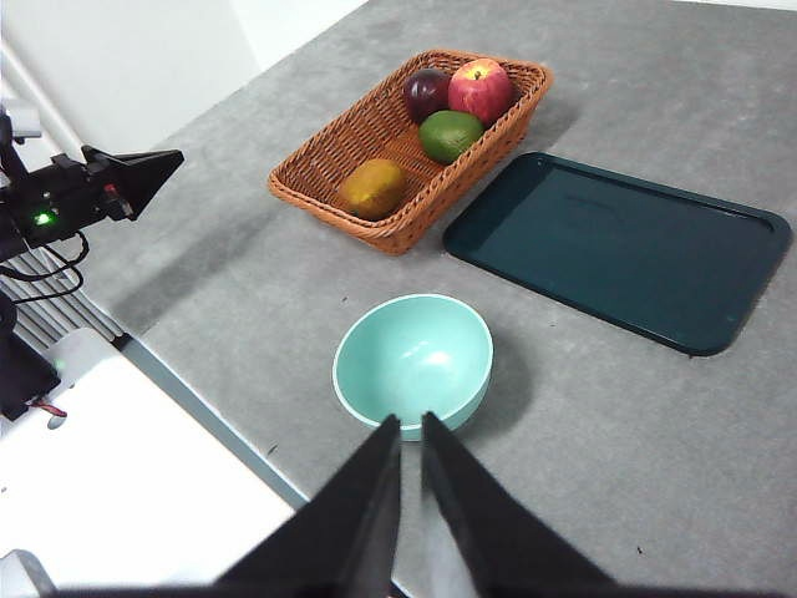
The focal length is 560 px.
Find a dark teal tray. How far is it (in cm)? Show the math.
Position in the image: (617, 246)
Endpoints: (487, 185), (761, 296)
Size in the image = √((761 − 487)² + (296 − 185)²) = 296 px
True size ≈ 27.0 cm
Distance = focal length × true size / size in the image = 560 × 27.0 / 296 = 51.1 cm
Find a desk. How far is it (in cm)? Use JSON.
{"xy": [646, 425], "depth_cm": 39.3}
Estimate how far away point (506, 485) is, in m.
0.389
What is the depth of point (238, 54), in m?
1.540
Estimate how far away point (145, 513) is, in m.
0.441
